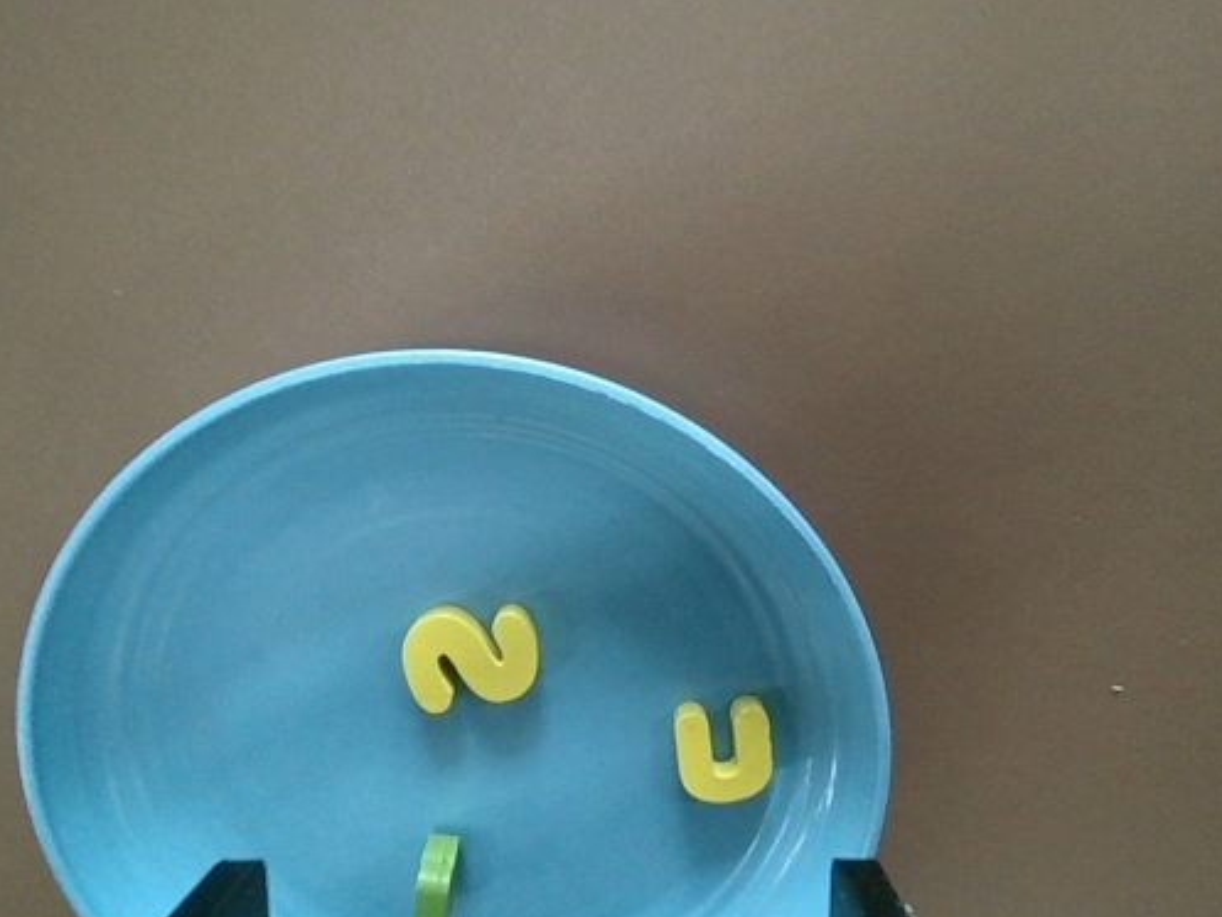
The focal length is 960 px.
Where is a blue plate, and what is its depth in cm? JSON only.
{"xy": [220, 706], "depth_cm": 22.9}
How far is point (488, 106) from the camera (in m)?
0.200
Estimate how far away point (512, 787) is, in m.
0.238
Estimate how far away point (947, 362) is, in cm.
21.6
